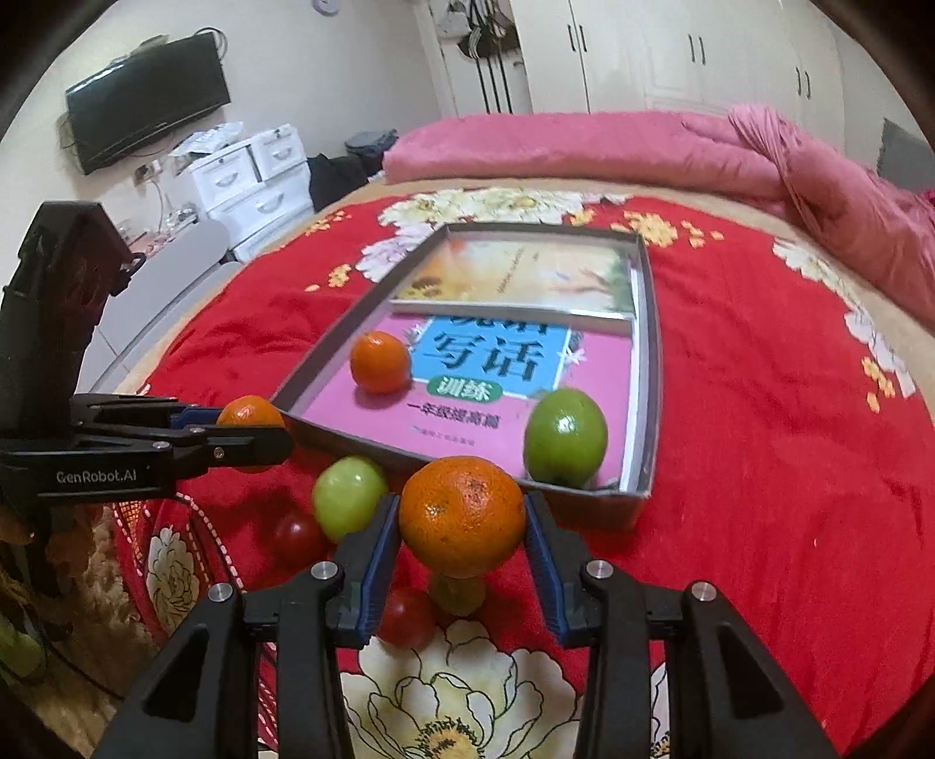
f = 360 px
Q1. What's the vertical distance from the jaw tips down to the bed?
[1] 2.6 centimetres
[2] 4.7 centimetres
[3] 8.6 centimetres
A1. [2] 4.7 centimetres

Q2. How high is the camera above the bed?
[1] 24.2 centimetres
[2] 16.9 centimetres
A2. [2] 16.9 centimetres

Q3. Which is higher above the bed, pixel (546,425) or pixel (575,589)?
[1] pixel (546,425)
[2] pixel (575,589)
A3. [2] pixel (575,589)

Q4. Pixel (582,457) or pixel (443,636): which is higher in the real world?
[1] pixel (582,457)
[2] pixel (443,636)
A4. [1] pixel (582,457)

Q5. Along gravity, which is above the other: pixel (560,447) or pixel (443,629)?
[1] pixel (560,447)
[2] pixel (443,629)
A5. [1] pixel (560,447)

